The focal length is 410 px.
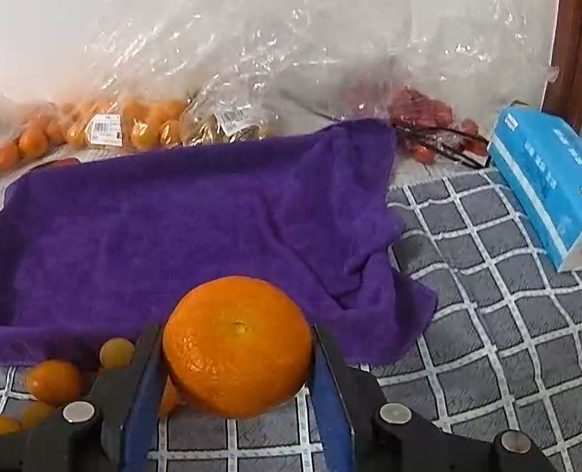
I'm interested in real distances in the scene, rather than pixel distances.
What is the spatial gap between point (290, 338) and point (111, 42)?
0.447 metres

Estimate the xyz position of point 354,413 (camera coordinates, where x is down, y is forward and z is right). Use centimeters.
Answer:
(3.6, 7.9, 1.4)

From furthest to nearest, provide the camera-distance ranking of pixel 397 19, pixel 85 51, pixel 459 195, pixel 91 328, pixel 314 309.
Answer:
1. pixel 85 51
2. pixel 459 195
3. pixel 397 19
4. pixel 314 309
5. pixel 91 328

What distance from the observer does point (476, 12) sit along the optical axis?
1.307ft

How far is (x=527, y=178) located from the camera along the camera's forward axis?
12.77 inches

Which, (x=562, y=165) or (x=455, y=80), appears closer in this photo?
(x=562, y=165)

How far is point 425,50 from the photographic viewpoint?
448 millimetres

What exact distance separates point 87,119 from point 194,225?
24.0 cm

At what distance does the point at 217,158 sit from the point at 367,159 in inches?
5.68

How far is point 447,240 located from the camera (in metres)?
0.329

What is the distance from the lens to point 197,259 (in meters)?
0.321

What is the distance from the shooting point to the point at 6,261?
310mm

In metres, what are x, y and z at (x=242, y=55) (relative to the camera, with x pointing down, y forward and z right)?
(-0.188, 0.401, -0.047)

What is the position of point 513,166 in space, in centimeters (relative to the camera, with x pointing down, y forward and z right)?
(-6.3, 34.5, 21.0)

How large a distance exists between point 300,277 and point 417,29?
0.372 m

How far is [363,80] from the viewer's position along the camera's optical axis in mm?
381

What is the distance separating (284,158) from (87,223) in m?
0.199

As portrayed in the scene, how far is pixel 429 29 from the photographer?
0.463 meters

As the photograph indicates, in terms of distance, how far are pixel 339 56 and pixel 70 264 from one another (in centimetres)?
30.4

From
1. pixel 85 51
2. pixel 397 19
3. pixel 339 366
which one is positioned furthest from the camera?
pixel 85 51

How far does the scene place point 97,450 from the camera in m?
0.064

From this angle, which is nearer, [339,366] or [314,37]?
[339,366]

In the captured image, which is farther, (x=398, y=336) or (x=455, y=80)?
(x=455, y=80)
